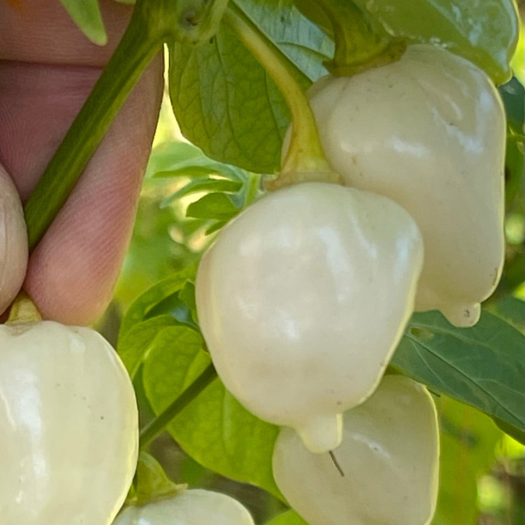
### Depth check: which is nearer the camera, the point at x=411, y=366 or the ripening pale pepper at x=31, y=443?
the ripening pale pepper at x=31, y=443

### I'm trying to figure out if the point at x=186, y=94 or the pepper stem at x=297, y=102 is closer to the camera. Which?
The closer one is the pepper stem at x=297, y=102.

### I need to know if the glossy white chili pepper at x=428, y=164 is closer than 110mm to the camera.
No.

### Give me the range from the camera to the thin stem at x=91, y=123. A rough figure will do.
Roughly 181mm from the viewpoint.

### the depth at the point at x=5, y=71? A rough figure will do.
About 222mm from the camera.

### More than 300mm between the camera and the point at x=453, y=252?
No.

